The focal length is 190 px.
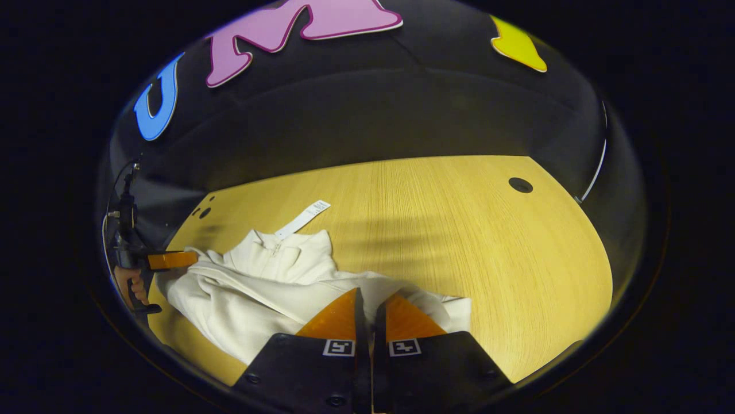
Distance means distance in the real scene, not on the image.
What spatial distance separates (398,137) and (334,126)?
0.145 m

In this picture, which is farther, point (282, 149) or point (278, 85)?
point (282, 149)

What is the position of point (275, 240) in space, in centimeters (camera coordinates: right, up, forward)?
(-15.8, -5.7, 28.7)

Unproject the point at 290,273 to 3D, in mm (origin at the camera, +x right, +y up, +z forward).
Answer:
(-108, -98, 228)

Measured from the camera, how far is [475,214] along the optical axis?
0.269 meters

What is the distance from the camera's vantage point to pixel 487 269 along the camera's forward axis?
19.2 cm

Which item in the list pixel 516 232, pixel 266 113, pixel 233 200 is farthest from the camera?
pixel 233 200

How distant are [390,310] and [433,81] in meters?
0.394

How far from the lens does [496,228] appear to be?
0.237m

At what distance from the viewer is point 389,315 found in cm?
9.7

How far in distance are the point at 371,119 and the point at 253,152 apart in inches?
12.24

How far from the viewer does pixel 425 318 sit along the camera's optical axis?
9.0 cm

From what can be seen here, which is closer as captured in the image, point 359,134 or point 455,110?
point 455,110

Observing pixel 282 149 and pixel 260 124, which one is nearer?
pixel 260 124

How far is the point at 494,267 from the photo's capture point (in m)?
0.191

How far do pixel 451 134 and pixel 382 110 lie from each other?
6.59 inches

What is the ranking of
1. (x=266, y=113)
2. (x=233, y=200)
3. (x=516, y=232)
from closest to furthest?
1. (x=516, y=232)
2. (x=266, y=113)
3. (x=233, y=200)

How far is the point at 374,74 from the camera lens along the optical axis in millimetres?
248

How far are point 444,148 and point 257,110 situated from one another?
438 mm

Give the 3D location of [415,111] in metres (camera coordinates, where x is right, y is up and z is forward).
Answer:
(0.097, 0.232, 0.318)

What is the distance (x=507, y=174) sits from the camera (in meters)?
0.334

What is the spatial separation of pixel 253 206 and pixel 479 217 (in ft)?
1.655

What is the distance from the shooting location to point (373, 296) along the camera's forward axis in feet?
0.417
